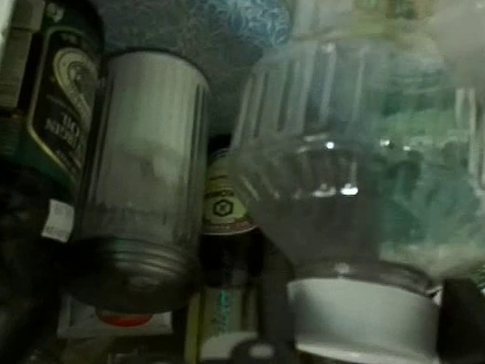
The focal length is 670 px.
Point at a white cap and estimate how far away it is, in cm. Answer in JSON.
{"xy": [366, 323], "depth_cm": 14.8}
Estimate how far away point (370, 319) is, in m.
0.148
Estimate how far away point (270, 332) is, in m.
0.137
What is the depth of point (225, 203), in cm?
43.0
